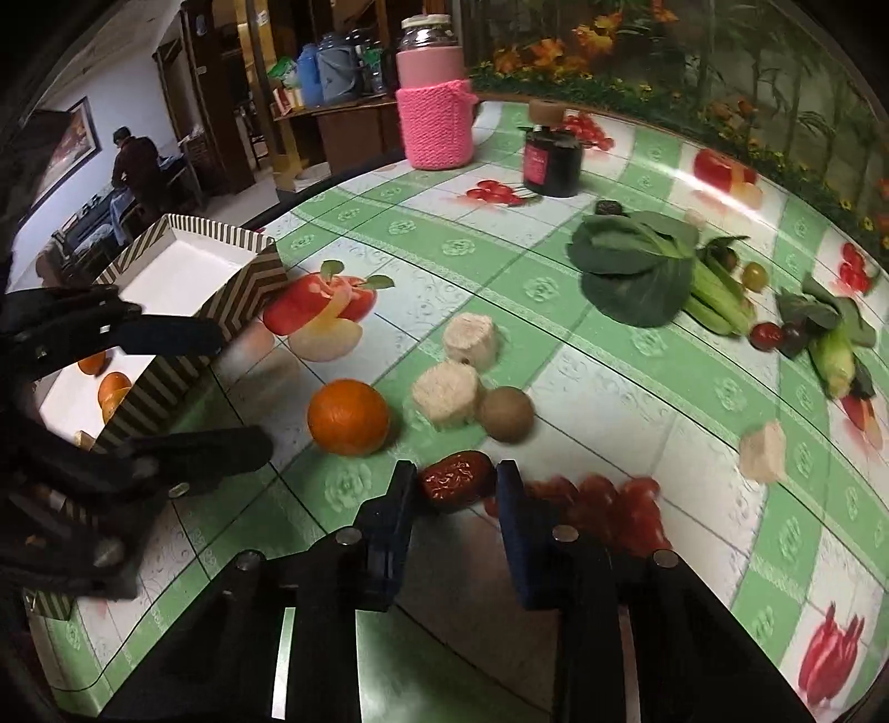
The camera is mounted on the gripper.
the on-screen vertical direction for getting the striped box at (222, 236) to the wrinkled red date is down
The wrinkled red date sits, compared with the striped box at (222, 236), to the right in the photo.
Sliding the brown kiwi over to the striped box at (222, 236) would move it in the image in this vertical direction: up.
Given the location of the orange at (348, 417), the move that brings the brown kiwi at (507, 414) there in camera terms is 0.057 metres to the left, 0.001 metres down and 0.005 metres back.
Pushing the brown kiwi to the striped box at (222, 236) moves it, in depth from the camera, farther
